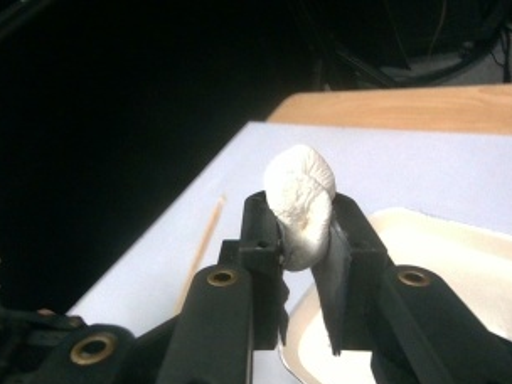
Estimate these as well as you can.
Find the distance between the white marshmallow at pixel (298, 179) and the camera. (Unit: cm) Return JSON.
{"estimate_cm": 9}
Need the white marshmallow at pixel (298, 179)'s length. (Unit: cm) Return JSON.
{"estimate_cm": 3}
